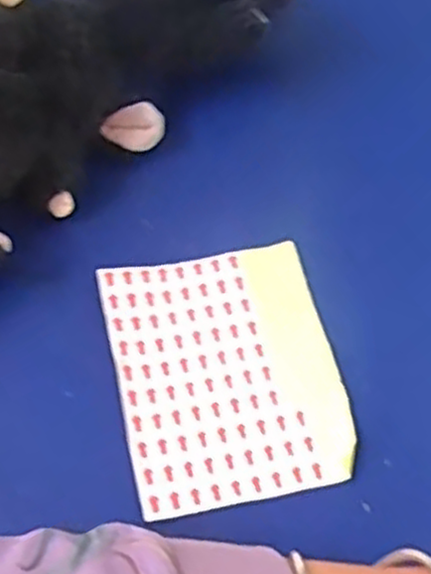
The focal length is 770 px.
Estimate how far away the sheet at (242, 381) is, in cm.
35.8
